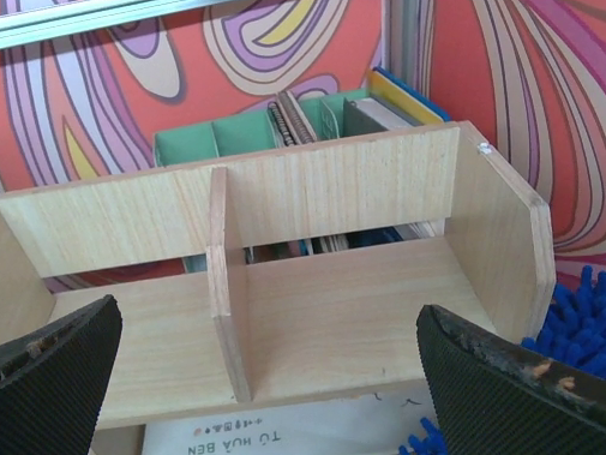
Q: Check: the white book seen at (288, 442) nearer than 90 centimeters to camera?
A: yes
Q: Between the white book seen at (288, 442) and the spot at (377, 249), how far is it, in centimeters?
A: They're about 18.9 centimeters apart.
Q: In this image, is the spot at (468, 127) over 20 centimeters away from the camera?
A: yes
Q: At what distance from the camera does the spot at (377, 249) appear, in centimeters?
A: The depth is 43.5 centimeters.
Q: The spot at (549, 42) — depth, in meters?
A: 0.419 meters.
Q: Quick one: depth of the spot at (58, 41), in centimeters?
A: That's 57.5 centimeters.
